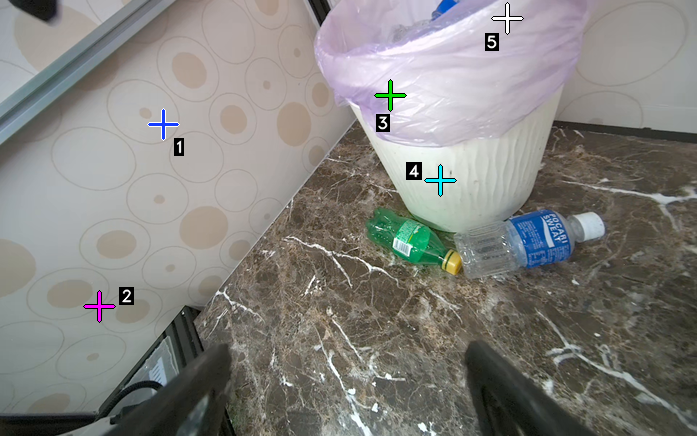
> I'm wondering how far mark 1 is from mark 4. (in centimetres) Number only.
52.1
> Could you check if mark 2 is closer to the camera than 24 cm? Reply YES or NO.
NO.
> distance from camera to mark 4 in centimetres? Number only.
30.0
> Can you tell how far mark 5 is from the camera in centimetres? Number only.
16.1
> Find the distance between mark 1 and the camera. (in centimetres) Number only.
47.4
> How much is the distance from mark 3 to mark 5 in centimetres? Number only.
8.6
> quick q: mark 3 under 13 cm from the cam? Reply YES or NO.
NO.
